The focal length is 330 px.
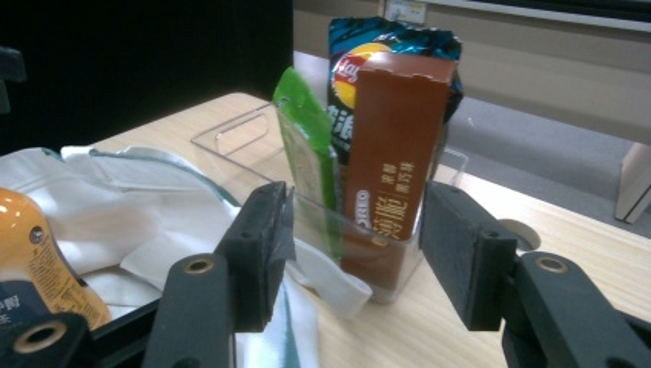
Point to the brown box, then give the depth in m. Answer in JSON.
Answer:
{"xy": [392, 144], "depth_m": 0.211}

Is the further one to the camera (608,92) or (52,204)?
(608,92)

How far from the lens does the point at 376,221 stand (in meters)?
0.251

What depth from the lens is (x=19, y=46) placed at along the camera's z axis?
928 millimetres

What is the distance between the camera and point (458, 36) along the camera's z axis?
4.514ft

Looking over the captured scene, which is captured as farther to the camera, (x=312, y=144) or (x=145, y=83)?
(x=145, y=83)

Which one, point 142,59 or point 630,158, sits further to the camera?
point 630,158

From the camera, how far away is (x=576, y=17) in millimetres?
1092

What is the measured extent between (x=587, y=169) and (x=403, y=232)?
1875mm

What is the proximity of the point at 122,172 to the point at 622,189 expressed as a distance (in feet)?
6.149

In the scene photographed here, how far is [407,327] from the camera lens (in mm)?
270

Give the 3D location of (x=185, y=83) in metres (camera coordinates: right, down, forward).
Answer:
(-0.570, -0.420, 1.360)

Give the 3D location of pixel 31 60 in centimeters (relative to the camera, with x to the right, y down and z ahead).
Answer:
(-85.0, -36.5, 96.2)

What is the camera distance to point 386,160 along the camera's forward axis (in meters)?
0.219

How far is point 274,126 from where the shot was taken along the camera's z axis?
1.786 feet

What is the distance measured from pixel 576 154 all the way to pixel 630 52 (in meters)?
0.800

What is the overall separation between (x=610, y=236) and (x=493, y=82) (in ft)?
3.908

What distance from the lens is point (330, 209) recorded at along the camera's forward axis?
276 millimetres
